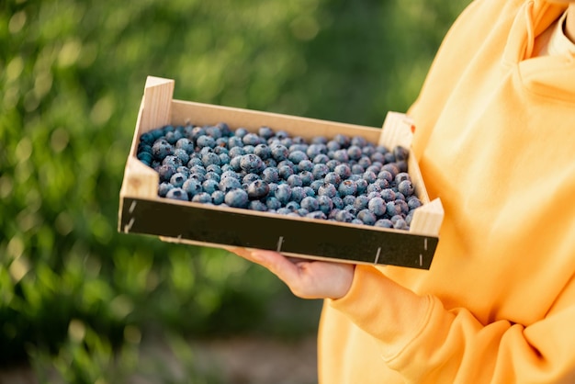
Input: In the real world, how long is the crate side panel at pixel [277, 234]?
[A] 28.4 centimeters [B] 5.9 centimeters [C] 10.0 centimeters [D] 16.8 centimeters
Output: [A] 28.4 centimeters
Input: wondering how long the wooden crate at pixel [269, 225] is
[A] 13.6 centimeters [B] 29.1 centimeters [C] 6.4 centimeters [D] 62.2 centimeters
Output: [B] 29.1 centimeters
